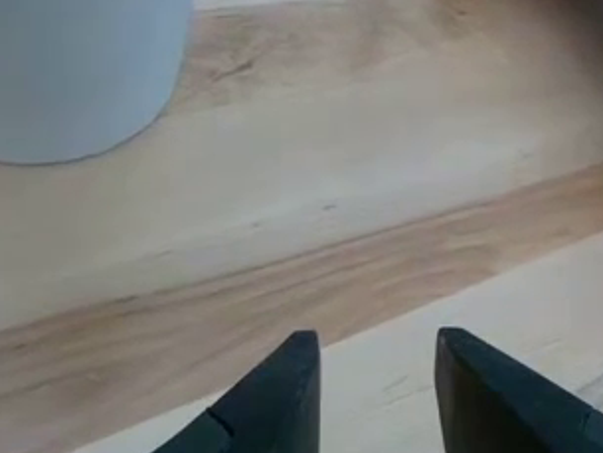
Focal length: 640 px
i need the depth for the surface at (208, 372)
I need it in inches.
6.4in
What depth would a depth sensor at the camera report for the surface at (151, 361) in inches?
6.3in
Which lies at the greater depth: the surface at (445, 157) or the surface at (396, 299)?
the surface at (445, 157)
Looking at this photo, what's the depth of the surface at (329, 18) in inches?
9.8in
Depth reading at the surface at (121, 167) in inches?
7.4in
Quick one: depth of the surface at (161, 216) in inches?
7.2in
